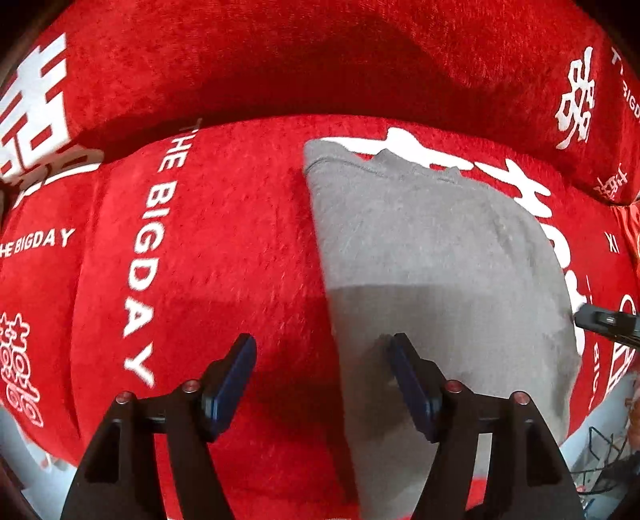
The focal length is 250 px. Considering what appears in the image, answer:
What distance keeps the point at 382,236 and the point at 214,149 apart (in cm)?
21.0

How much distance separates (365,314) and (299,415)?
92mm

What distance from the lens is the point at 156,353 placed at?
0.526ft

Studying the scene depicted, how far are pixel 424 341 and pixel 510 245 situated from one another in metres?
0.127

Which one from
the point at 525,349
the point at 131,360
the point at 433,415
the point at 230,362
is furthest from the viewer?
the point at 131,360

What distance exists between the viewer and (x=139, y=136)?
0.738ft

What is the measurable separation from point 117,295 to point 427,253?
264mm

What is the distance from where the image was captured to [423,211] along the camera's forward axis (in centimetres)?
16.8

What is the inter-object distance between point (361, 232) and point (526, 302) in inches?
5.94

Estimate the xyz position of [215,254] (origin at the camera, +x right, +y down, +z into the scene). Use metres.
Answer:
(-0.088, -0.015, 0.190)

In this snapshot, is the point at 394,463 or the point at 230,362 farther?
the point at 394,463

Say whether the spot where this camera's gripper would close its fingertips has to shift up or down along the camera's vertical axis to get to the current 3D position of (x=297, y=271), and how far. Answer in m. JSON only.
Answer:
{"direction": "up", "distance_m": 0.036}

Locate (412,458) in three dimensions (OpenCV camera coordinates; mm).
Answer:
(55, 112, 111)

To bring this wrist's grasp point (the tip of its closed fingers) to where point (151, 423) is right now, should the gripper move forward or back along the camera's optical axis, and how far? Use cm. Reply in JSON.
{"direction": "back", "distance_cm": 7.1}

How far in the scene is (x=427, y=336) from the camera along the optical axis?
132 mm

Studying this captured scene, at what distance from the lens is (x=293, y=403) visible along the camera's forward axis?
160 millimetres

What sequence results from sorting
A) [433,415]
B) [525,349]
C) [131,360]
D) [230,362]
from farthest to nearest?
[131,360] → [525,349] → [230,362] → [433,415]

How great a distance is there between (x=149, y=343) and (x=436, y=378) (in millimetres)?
204

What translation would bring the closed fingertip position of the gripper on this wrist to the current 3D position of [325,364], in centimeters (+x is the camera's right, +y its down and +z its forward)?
(0.2, 3.1, 3.9)

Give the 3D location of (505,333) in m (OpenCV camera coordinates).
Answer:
(0.130, 0.043, 0.136)

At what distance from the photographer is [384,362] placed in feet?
0.415

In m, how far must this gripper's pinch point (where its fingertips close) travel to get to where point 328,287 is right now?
0.034

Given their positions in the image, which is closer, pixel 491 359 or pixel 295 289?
pixel 491 359

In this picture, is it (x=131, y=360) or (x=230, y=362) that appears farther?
(x=131, y=360)

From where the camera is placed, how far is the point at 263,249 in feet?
0.637

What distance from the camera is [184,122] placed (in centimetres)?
23.4

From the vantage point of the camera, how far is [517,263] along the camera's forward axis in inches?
6.39
